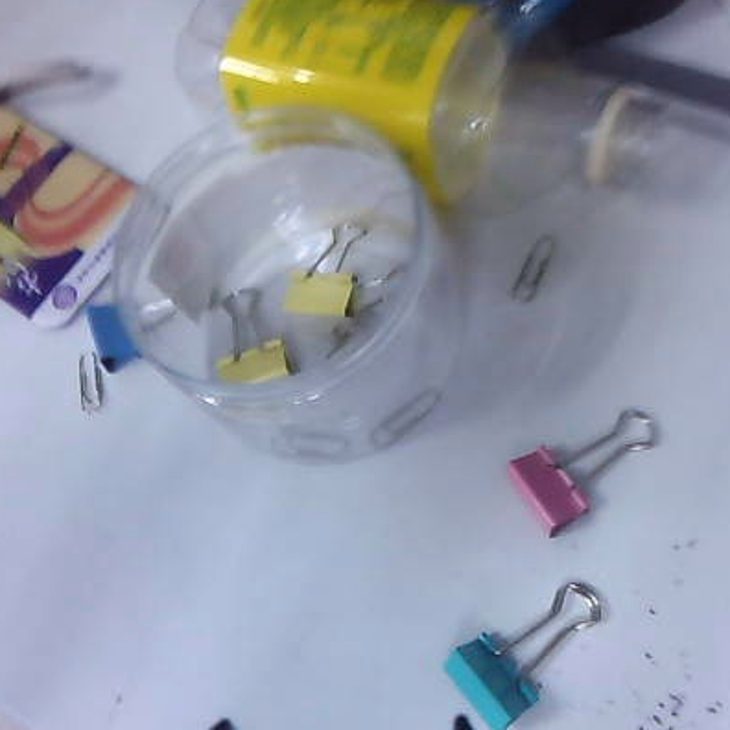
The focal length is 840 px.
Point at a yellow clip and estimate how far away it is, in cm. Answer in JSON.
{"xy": [314, 294], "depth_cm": 30.2}
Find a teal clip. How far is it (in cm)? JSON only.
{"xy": [498, 686], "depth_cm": 24.4}
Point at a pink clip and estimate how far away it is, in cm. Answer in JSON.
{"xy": [542, 480], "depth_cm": 26.6}
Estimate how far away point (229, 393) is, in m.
0.24
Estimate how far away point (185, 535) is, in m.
0.29
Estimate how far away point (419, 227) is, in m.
0.25
